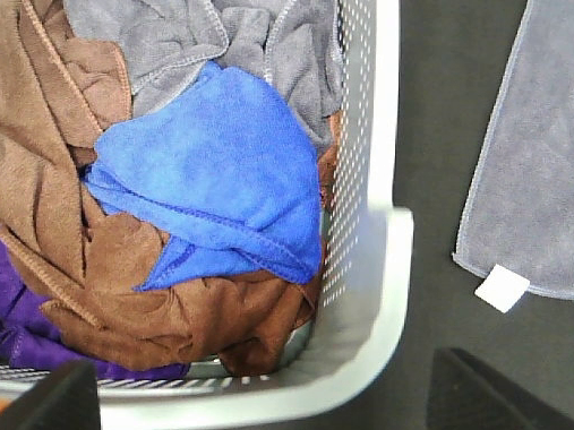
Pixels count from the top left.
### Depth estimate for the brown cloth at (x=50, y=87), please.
36 cm

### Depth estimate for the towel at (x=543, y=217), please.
42 cm

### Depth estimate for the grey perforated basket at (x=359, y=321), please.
23 cm

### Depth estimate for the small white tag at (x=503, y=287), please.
40 cm

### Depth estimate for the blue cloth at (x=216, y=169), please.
35 cm

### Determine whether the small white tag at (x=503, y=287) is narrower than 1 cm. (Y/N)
N

